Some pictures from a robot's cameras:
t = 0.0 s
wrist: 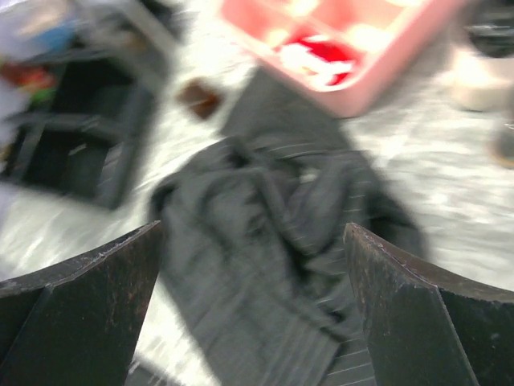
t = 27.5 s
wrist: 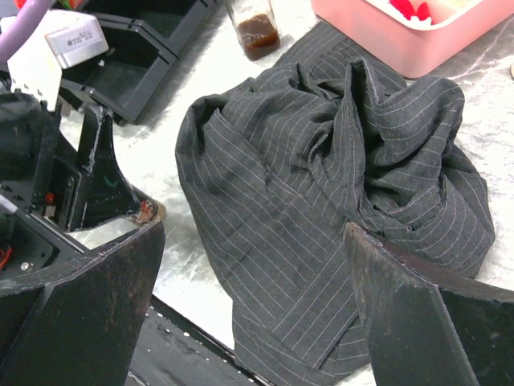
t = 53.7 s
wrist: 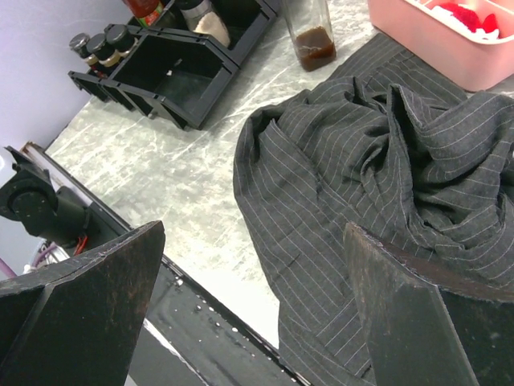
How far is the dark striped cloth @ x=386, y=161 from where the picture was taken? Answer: 32.2 cm
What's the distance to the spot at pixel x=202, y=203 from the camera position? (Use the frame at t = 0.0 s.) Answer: 36.8 cm
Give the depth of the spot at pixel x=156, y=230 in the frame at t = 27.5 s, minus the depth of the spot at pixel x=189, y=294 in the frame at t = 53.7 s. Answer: -24.5 cm
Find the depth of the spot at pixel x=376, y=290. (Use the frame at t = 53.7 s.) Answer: 10.5 cm
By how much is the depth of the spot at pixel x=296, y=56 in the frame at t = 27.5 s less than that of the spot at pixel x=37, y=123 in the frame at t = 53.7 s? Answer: 21.6 cm
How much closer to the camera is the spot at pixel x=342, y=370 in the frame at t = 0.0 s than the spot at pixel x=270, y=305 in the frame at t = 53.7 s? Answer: 4.9 cm
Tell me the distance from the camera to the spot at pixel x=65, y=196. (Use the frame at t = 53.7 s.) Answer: 53.2 cm
